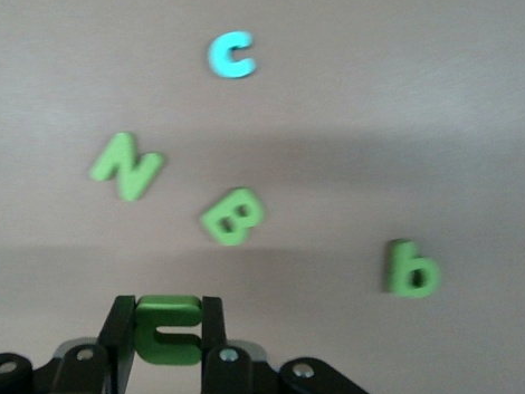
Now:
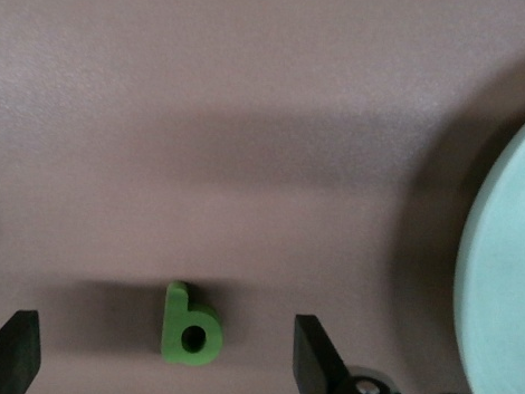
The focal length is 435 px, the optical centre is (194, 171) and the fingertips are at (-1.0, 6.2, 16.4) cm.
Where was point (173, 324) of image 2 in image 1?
[402, 268]
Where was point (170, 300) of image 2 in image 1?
[399, 252]
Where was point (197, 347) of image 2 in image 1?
[420, 284]
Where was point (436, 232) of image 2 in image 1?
out of view
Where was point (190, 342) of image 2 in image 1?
[414, 281]
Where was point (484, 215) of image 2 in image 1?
out of view
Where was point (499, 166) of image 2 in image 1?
out of view
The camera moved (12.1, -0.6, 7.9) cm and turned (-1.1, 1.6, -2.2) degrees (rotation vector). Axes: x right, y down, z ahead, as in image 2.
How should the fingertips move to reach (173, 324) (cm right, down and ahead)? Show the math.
Match in image 1: (402, 268)
Lens distortion: small
Corrected for the turn = (402, 268) rotated by (1.1, -1.6, 2.2) degrees = (383, 266)
Shift in x = 383 - 173 = 210 px
Pixels from centre = 383 - 194 = 189 px
Depth = (focal length × move right - pixels from centre × move ahead) / shift = (435 × 12.1 - 189 × 7.9) / 210 = (5263.5 - 1493.1) / 210 = 3770.4 / 210 = 18.0 cm
Right of the camera = (x - centre x) × depth / focal length = (173 - 194) × 18.0 / 435 = -0.9 cm
Down from the camera = (y - centre y) × depth / focal length = (324 - 171) × 18.0 / 435 = 6.3 cm
Offset = (right, down, depth) - fingertips = (-0.9, 6.3, 18.0) - (-1.0, 6.2, 16.4) = (0.1, 0.1, 1.6) cm
If I closed now, would that point be between the fingertips? no
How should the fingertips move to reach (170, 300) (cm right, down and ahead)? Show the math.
Match in image 1: (399, 252)
Lens distortion: small
Corrected for the turn = (399, 252) rotated by (1.1, -1.6, 2.2) degrees = (381, 250)
Shift in x = 381 - 170 = 211 px
Pixels from centre = 381 - 194 = 187 px
Depth = (focal length × move right - pixels from centre × move ahead) / shift = (435 × 12.1 - 187 × 7.9) / 211 = (5263.5 - 1477.3) / 211 = 3786.2 / 211 = 17.9 cm
Right of the camera = (x - centre x) × depth / focal length = (170 - 194) × 17.9 / 435 = -1.0 cm
Down from the camera = (y - centre y) × depth / focal length = (300 - 171) × 17.9 / 435 = 5.3 cm
Offset = (right, down, depth) - fingertips = (-1.0, 5.3, 17.9) - (-1.0, 6.2, 16.4) = (0.0, -0.9, 1.5) cm
If I closed now, would that point be between the fingertips? no
